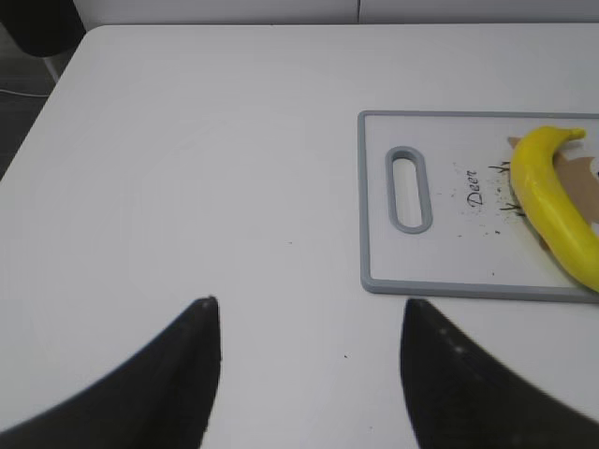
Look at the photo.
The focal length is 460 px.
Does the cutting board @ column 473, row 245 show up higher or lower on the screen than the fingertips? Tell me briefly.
In the image, the cutting board @ column 473, row 245 appears higher than the fingertips.

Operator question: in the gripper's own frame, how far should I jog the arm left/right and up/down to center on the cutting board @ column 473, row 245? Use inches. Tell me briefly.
Go 5.9in to the right and 4.0in down.

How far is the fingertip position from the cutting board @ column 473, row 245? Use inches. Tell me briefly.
That's about 13.1in.

